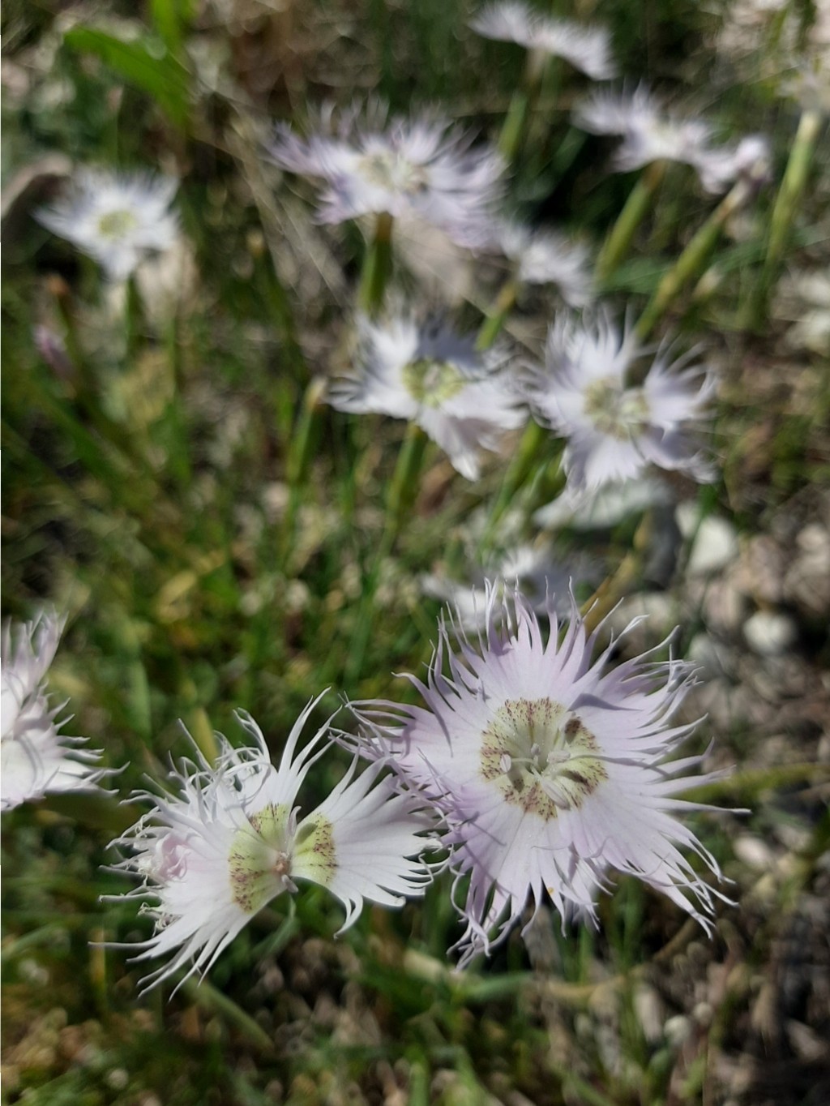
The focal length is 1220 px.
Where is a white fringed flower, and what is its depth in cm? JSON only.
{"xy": [548, 770], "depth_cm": 9.8}
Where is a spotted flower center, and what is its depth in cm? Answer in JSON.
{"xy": [541, 756], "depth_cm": 9.8}
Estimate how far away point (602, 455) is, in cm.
12.8
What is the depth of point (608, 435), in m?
0.130
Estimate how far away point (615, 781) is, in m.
0.098
